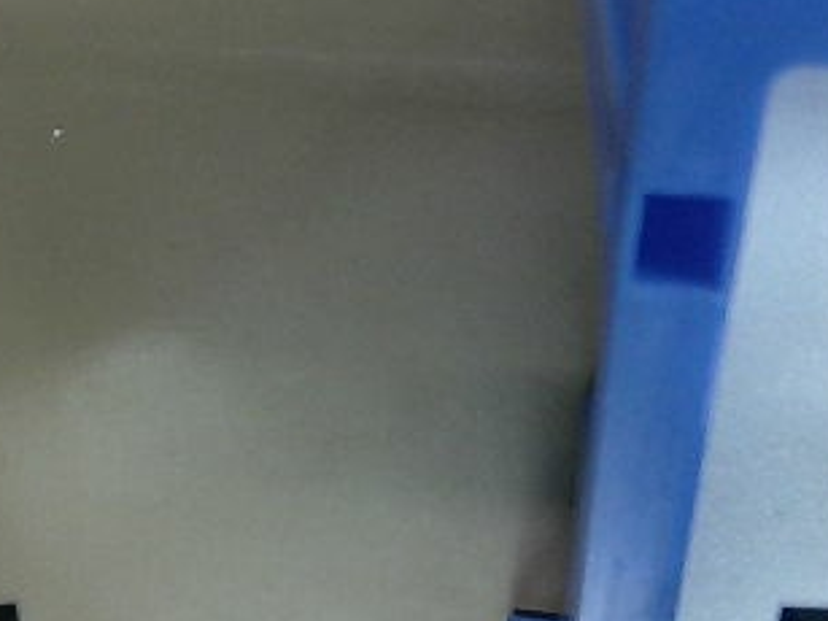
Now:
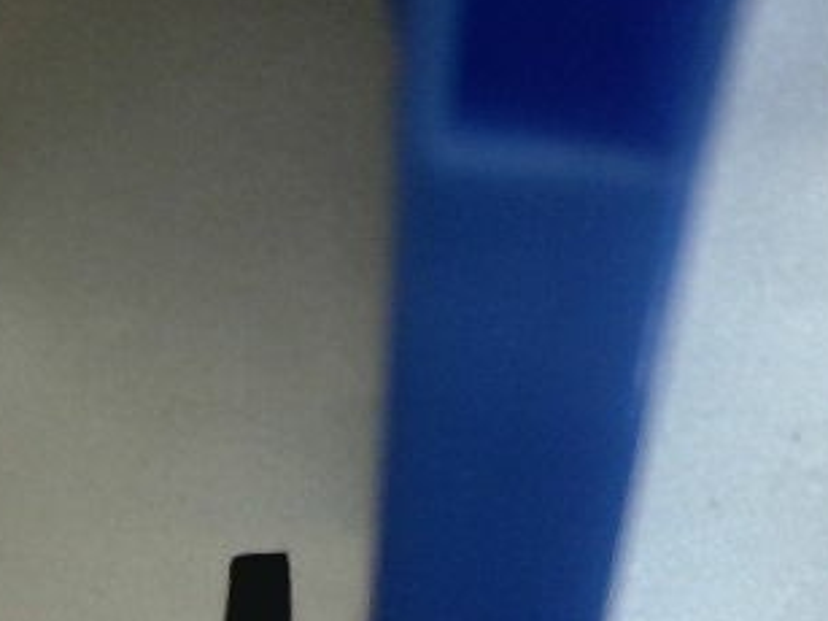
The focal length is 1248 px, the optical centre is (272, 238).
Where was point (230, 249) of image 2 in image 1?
[389, 322]
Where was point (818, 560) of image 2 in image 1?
out of view
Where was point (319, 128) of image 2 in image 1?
[459, 234]
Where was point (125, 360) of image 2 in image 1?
[306, 404]
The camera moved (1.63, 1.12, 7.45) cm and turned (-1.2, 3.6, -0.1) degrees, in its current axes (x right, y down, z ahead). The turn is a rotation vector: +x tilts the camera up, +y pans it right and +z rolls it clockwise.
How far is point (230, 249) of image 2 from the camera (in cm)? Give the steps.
Same point in image 1: (389, 322)
Lens distortion: small
With the camera's turn undone = (389, 322) rotated by (1.2, -3.6, 0.1) degrees = (310, 296)
Shift in x = 310 - 230 = 80 px
Pixels from centre = 310 - 272 = 38 px
Depth = (focal length * move right - pixels from centre * move ahead) / shift = (1248 * 1.63 - 38 * 7.45) / 80 = (2034.24 - 283.1) / 80 = 1751.14 / 80 = 21.9 cm
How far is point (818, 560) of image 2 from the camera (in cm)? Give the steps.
Same point in image 1: out of view, so can't triangulate
Depth by eye ≈ 23.7 cm
